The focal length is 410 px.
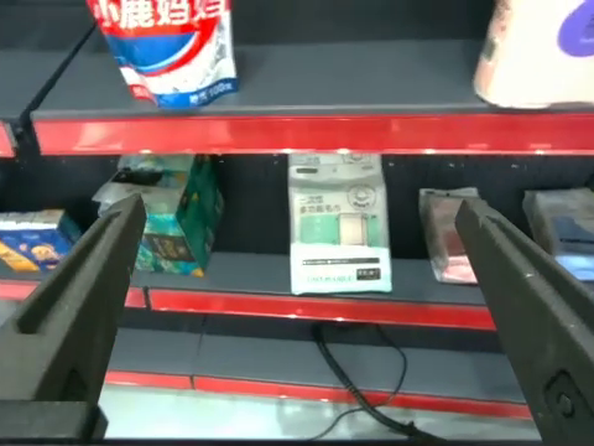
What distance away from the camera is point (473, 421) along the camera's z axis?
3.384ft

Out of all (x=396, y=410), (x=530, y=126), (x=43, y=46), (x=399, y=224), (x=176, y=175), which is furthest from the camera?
(x=396, y=410)

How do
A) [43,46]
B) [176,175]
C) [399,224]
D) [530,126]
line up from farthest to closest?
[399,224], [176,175], [43,46], [530,126]

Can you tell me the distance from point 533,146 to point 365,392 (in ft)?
2.439

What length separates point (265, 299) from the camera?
2.310 feet

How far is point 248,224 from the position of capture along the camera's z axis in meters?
0.811

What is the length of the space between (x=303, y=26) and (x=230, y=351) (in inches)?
29.69

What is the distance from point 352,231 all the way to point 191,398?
69.3cm

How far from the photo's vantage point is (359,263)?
704mm

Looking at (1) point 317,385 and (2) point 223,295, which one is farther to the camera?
(1) point 317,385

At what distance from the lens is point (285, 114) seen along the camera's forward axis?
0.414m

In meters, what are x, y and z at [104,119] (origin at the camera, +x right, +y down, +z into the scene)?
(-0.205, -0.110, 0.423)

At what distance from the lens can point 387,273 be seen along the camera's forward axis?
2.316 ft

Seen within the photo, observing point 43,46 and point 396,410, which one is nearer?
point 43,46

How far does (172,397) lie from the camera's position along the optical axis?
107.4 centimetres

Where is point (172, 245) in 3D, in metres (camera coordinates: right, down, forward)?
(-0.205, 0.038, 0.658)

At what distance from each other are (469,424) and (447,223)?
22.99 inches

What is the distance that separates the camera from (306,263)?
2.297ft

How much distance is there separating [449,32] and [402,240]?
40.2 cm

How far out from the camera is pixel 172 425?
1.037 m

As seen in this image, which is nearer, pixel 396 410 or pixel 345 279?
pixel 345 279

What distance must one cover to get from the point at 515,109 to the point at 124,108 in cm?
39.3

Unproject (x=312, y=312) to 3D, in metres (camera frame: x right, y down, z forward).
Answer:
(0.025, 0.157, 0.713)
